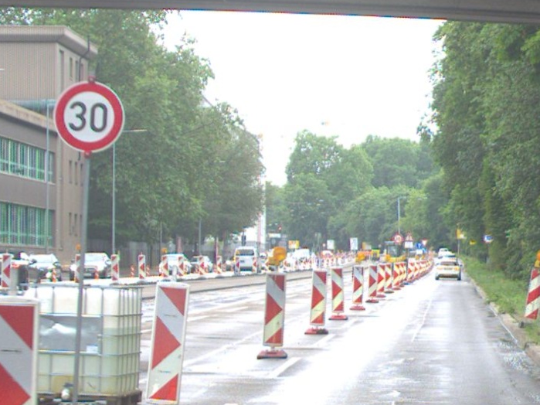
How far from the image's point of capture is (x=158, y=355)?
2627 centimetres

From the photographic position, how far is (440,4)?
35.1 metres

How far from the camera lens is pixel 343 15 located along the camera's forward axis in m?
36.7

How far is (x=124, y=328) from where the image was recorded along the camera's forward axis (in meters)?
25.5
